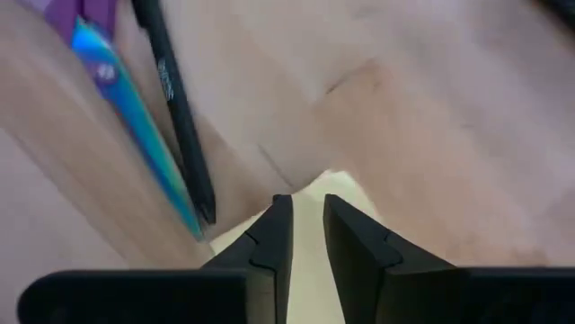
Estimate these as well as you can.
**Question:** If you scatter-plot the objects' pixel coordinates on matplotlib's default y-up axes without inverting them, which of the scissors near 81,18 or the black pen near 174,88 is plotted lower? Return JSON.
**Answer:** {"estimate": "the scissors"}

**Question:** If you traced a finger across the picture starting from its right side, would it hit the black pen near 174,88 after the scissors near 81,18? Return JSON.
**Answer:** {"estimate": "no"}

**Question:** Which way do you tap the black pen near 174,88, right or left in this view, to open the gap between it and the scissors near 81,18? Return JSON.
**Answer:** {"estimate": "right"}

